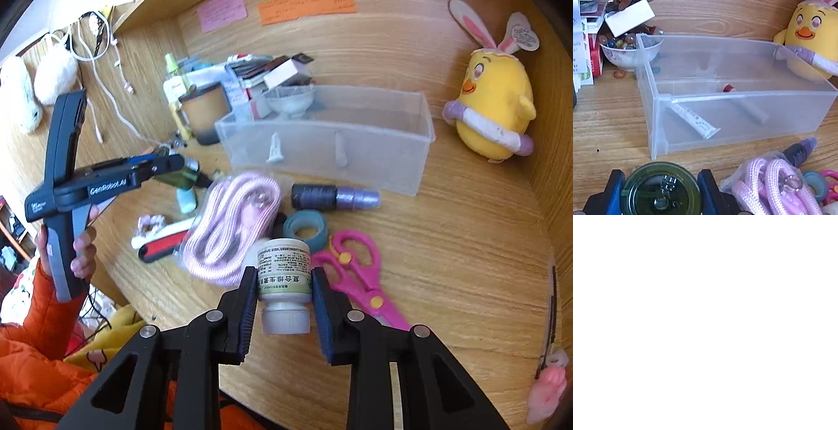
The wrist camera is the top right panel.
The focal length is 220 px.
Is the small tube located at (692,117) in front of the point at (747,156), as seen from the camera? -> Yes
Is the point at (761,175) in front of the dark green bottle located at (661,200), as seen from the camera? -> No
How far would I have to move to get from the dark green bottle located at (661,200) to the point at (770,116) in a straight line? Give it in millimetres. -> 180 millimetres
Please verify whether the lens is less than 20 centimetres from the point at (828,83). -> No
